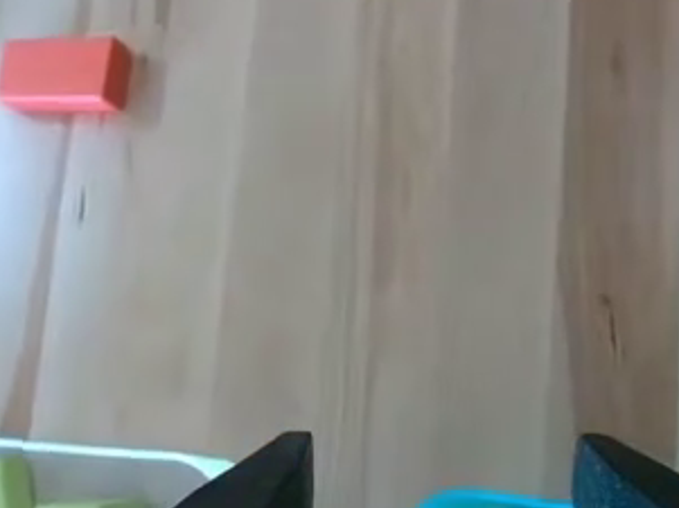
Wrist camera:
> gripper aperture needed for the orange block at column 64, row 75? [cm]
It's about 3.4 cm across.
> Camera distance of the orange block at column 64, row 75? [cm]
I'd estimate 32.6 cm.
